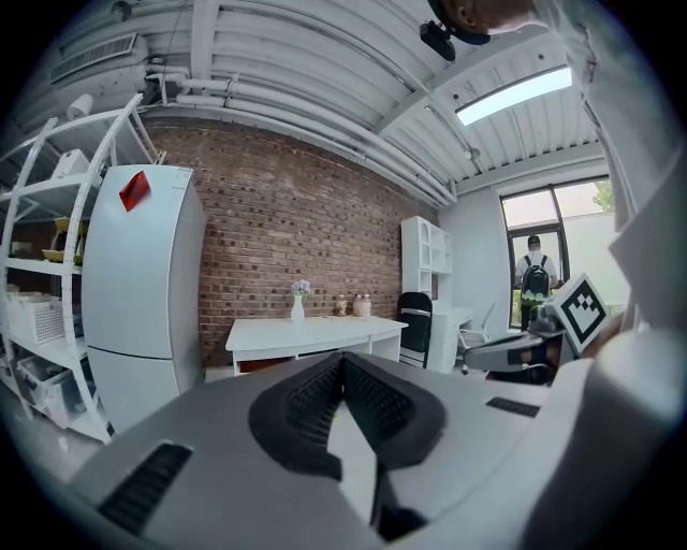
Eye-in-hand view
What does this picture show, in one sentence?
It shows a fisheye view over a gripper into a brick-walled room with a fridge, shelves, a white table and a person wearing a backpack near a glass door.
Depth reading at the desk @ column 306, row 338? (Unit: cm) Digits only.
83
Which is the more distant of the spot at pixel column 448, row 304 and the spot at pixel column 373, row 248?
spot at pixel column 448, row 304
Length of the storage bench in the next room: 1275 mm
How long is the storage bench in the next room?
The storage bench is 1275 mm long.
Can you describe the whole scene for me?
This is a wide fisheye view of a room with a brick wall, exposed white pipes on the ceiling and a white table holding a vase of flowers and some jars. A tall pale fridge and white shelving stand on the left, while a person with a backpack is near the glass door and windows on the right. A dark gripper fills the bottom of the view.
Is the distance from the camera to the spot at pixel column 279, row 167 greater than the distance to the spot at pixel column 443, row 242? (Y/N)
N
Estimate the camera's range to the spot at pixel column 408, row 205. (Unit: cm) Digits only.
226
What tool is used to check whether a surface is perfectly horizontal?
A spirit level.
